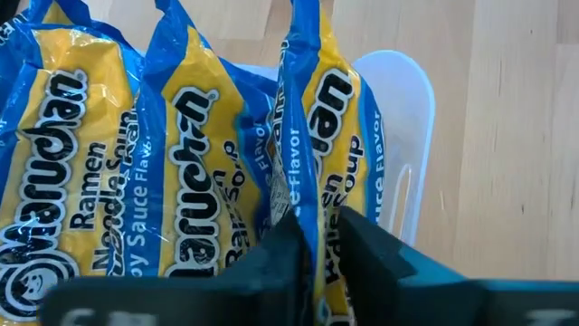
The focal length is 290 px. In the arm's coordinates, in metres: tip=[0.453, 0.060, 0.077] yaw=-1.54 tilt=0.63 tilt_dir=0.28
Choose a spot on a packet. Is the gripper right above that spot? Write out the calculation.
Packet: pixel (327, 118)
Going straight down, the gripper lands at: (319, 217)
Error right in the picture: about 0.005 m
Error up in the picture: about 0.031 m
Picture right, in the arm's axes = (cos(yaw), sin(yaw)) = (cos(-1.54), sin(-1.54)) = (0.031, -1.000)
Picture up, in the arm's axes = (-sin(yaw), cos(yaw)) = (1.000, 0.031)
Move = error right * picture right + error up * picture up = 0.005 * (0.031, -1.000) + 0.031 * (1.000, 0.031) = (0.031, -0.004) m
Target = tip + move = (0.453, 0.060) + (0.031, -0.004) = (0.484, 0.056) m
Length of the move = sqrt(0.031^2 + (-0.004)^2) = 0.031 m
Lined up (within 0.02 m)? 0.031 >= 0.02, so no
